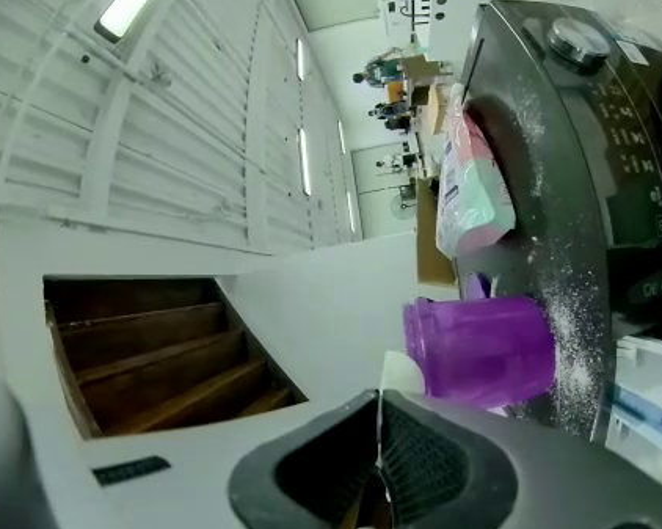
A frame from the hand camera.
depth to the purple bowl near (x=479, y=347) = 20 cm
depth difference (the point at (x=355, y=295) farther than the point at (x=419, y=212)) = 58 cm
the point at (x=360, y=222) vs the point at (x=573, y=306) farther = The point at (x=360, y=222)
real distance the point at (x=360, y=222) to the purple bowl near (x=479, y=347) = 502 cm
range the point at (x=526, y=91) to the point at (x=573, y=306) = 22 cm
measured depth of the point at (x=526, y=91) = 16 cm
